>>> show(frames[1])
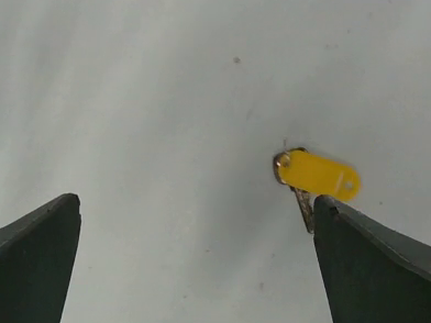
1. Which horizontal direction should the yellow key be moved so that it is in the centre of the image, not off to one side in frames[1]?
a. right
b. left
b. left
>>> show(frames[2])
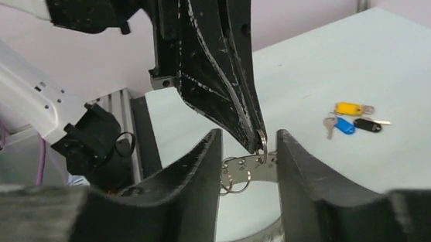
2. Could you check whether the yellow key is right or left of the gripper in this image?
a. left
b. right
b. right
